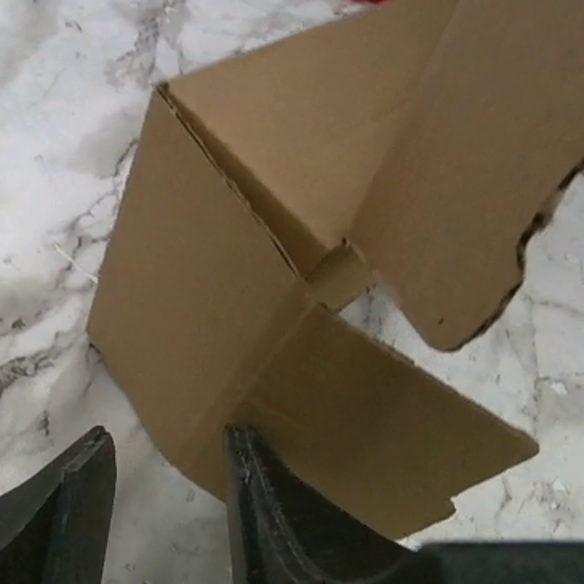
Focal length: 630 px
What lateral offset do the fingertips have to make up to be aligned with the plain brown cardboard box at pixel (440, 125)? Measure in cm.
Right by 4.0 cm.
